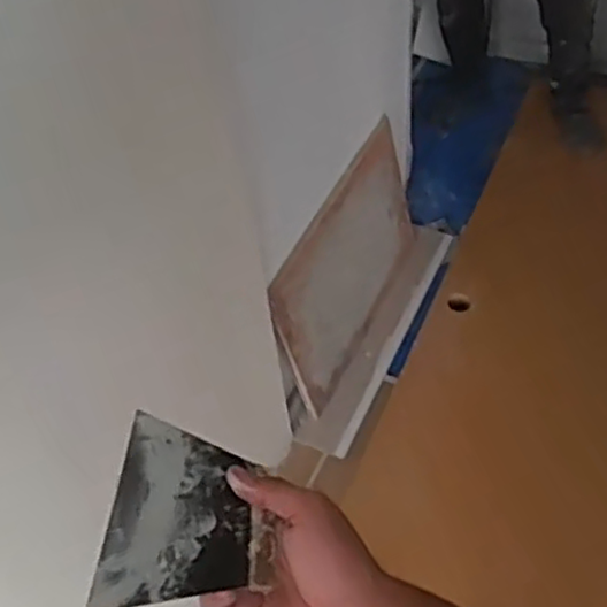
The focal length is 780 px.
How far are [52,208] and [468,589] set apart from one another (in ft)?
3.308

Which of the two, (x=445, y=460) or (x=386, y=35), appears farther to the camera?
(x=386, y=35)

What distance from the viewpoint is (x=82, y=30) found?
856 millimetres

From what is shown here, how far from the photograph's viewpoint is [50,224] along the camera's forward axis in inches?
36.15

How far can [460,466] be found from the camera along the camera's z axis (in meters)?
1.496

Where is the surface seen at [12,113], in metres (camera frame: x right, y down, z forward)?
(-0.313, -0.206, 0.855)

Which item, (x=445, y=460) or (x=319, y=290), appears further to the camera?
(x=319, y=290)

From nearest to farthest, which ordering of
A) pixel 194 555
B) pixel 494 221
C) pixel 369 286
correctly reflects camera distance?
pixel 194 555, pixel 369 286, pixel 494 221

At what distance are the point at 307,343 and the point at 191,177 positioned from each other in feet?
2.342

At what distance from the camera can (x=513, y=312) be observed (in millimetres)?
1822

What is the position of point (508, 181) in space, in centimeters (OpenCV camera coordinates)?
(56.9, -34.0, 213.0)

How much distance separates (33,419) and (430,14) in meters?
2.053

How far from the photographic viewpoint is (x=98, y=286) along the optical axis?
0.977 meters

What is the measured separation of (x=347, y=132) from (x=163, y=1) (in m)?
0.835

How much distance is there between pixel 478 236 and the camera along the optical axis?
2107 millimetres

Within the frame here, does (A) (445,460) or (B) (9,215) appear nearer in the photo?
(B) (9,215)

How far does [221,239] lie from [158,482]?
70.4 centimetres

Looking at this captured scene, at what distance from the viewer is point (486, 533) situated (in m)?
1.444

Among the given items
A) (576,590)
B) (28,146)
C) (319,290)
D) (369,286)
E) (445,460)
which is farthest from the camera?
(369,286)

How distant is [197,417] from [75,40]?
571 mm

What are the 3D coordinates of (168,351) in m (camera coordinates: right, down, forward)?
(-0.184, 0.064, 1.089)

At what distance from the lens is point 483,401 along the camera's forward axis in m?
1.590

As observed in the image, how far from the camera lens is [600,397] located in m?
1.552
